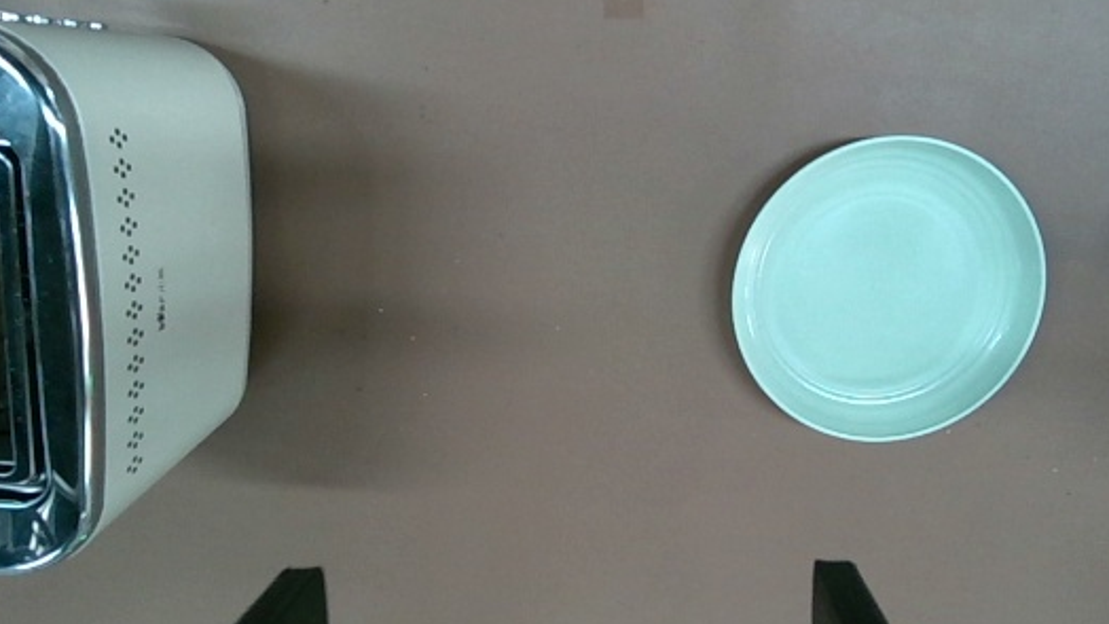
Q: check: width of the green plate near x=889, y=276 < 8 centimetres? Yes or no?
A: No
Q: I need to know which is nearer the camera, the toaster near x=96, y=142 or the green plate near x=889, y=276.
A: The toaster
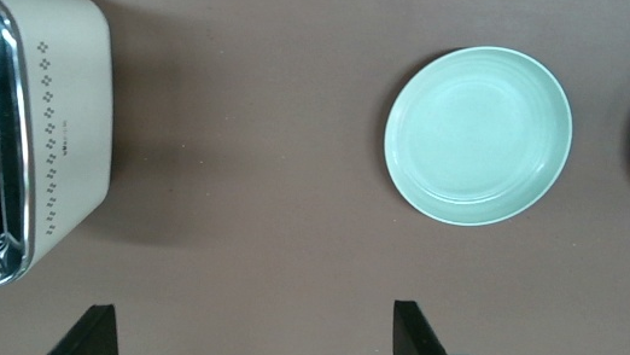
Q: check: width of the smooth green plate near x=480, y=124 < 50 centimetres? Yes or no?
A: Yes
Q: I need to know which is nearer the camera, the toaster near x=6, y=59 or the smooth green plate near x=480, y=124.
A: The toaster
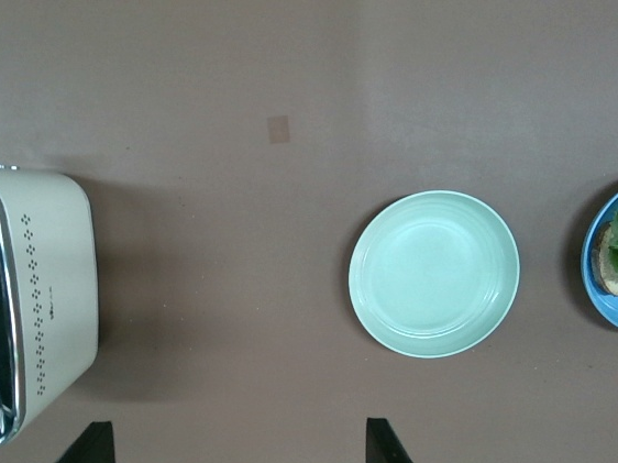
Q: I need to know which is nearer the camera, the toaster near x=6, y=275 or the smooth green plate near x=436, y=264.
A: The toaster
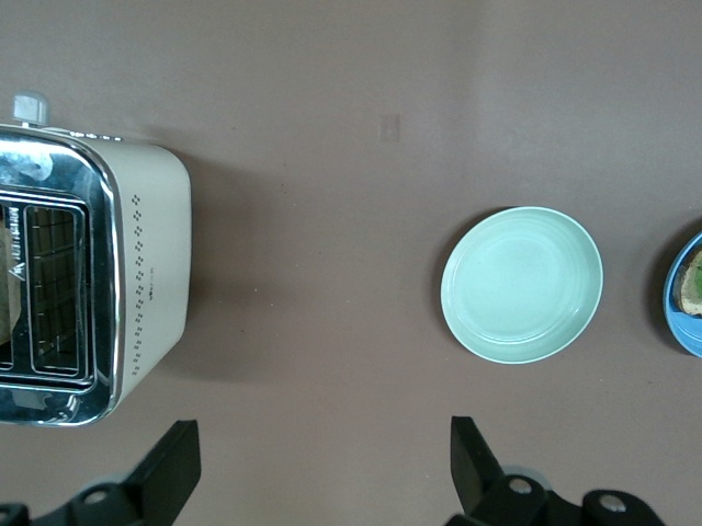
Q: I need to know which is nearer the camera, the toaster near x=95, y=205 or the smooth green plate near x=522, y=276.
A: The toaster
